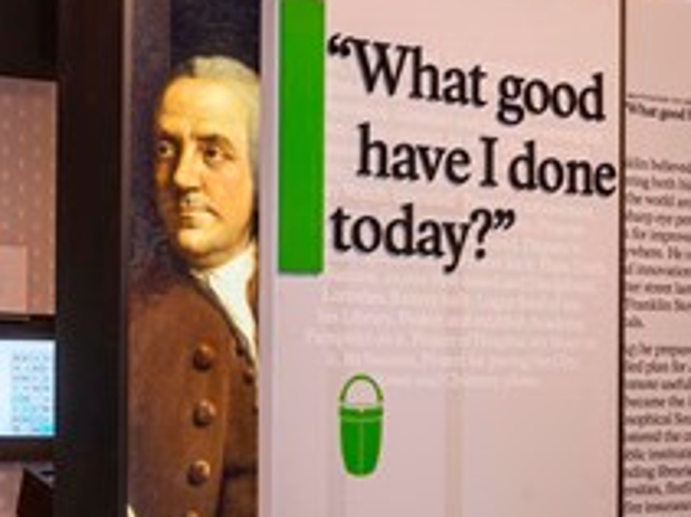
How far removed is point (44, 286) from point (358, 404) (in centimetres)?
364

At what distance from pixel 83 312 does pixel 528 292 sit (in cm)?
70

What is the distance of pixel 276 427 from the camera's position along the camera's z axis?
7.21 feet

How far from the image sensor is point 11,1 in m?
5.93

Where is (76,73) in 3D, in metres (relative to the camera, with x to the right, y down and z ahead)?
(-0.37, -0.26, 2.27)

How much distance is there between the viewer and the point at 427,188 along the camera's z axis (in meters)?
2.39

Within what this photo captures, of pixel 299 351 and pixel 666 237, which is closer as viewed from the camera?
pixel 299 351

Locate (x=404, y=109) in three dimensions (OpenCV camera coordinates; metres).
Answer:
(0.08, -0.21, 2.37)

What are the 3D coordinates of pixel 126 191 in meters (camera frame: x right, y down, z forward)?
(-0.29, -0.09, 2.14)

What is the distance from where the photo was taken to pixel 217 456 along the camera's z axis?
7.67ft

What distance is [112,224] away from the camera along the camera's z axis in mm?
2150

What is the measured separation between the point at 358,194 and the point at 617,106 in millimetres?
549

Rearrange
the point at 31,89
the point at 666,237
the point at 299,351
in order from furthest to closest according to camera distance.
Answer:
the point at 31,89
the point at 666,237
the point at 299,351

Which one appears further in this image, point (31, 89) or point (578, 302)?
point (31, 89)

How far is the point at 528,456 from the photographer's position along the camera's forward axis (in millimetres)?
2496

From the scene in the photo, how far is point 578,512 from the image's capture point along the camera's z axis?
2.55m

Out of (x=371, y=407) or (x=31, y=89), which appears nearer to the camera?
(x=371, y=407)

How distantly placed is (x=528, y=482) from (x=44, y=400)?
344 centimetres

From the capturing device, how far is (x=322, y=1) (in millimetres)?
2283

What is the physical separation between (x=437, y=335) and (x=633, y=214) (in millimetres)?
546

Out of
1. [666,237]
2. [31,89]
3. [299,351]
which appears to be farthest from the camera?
[31,89]

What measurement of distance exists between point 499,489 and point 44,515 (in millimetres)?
2388

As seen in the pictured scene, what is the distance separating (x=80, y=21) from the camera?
227cm
